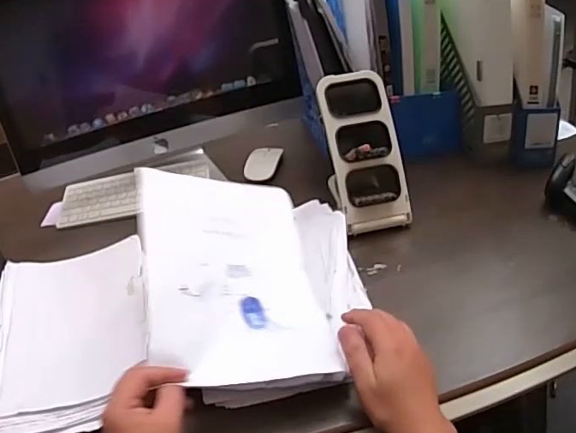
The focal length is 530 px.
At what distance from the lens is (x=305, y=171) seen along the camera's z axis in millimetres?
997

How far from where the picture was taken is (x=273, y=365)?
53.3 cm

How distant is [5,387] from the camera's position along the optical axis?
21.84 inches

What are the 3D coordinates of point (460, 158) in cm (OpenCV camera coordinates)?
(32.3, -10.8, 93.7)

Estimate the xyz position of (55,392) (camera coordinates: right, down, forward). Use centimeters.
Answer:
(-26.8, 20.9, 55.6)

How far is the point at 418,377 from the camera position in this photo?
0.505 meters

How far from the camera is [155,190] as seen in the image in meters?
0.619

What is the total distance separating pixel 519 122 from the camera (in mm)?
873

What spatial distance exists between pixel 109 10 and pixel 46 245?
0.402 m

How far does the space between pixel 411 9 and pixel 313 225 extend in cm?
39.7

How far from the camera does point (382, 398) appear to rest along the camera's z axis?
49.7 centimetres

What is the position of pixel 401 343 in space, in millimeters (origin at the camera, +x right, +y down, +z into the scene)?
(121, 124, 525)

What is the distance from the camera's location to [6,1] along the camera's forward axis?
0.701m

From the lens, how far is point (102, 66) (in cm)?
80.2
